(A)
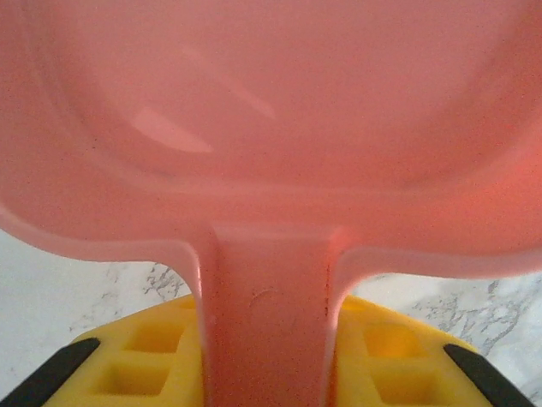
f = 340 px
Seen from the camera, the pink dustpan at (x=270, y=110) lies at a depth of 0.087 m.
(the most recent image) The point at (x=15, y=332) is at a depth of 0.154 m.
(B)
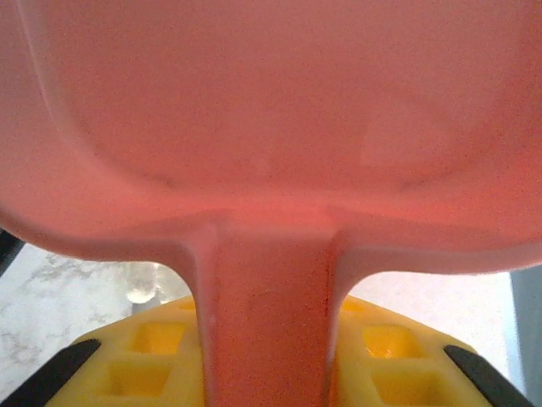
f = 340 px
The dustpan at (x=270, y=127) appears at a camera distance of 0.082 m.
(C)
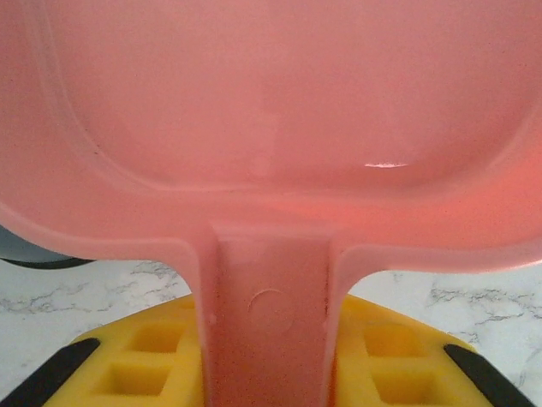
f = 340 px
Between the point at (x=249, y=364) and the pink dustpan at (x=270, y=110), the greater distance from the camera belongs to the pink dustpan at (x=270, y=110).
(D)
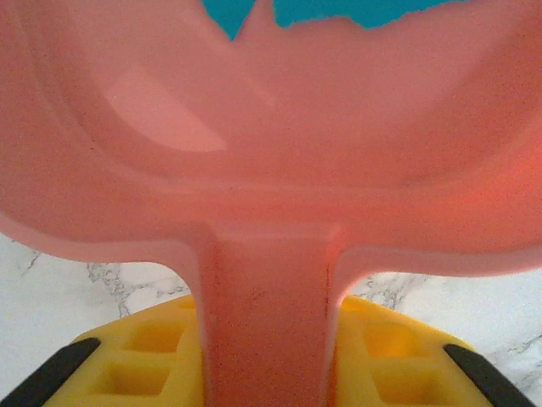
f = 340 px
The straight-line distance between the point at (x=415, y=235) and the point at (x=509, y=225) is 0.018 m.
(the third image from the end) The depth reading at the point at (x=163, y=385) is 0.061 m.
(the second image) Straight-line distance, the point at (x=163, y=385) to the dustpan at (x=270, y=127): 0.059 m.
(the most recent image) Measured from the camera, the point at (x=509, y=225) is 0.066 m away.
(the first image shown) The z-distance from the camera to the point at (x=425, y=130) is 0.084 m.
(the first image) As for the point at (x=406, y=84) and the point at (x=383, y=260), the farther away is the point at (x=406, y=84).
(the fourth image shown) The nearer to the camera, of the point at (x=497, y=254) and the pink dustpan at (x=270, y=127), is the point at (x=497, y=254).
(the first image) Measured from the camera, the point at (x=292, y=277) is 0.061 m away.
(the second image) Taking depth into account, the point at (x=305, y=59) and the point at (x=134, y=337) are 0.074 m apart.
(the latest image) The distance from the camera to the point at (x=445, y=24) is 0.081 m.
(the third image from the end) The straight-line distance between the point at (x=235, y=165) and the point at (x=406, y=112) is 0.043 m.
